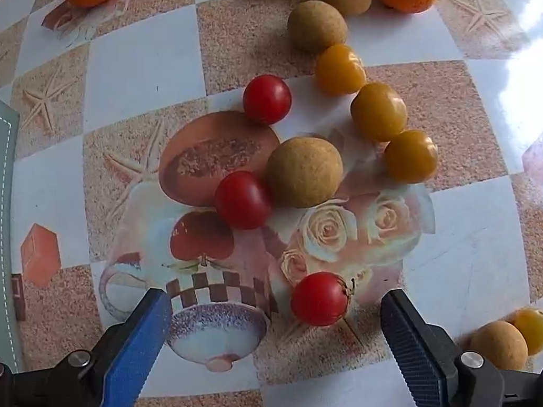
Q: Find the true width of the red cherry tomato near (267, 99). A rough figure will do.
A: I'd put it at 2 centimeters.
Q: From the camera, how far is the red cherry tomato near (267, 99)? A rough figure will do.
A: Roughly 12 centimeters.
